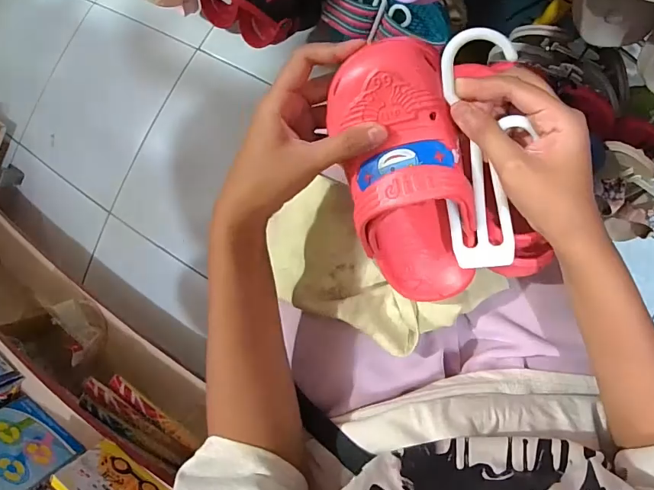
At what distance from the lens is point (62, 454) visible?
1.440ft

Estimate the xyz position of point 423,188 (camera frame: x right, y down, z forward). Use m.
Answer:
(0.054, -0.032, 0.261)

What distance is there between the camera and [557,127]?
23.5 cm

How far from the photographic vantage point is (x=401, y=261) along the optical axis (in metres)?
0.338

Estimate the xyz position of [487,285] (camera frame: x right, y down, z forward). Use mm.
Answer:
(135, 34, 379)

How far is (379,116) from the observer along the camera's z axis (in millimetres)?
270

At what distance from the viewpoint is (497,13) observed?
632 millimetres

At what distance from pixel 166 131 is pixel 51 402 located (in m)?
0.641

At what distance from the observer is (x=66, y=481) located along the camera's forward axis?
1.199ft

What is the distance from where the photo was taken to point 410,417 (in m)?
0.332

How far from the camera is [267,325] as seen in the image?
32.6cm

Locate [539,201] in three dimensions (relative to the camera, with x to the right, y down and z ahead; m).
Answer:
(0.118, -0.026, 0.244)

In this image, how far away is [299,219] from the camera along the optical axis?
1.304ft
